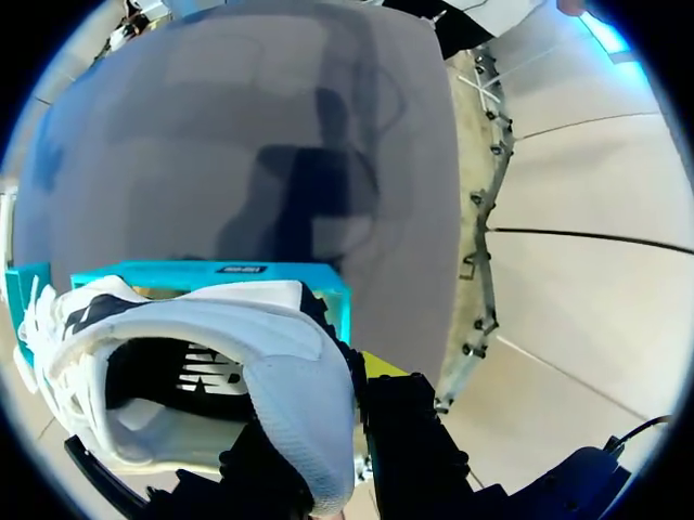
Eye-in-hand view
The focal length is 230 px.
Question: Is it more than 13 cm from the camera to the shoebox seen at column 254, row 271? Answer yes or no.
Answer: Yes

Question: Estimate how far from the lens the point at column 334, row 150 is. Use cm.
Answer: 31.6

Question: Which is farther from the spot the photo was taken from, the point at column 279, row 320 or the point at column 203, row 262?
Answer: point at column 203, row 262

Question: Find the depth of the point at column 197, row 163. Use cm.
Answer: 27.6

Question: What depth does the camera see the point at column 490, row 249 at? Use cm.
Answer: 116.3

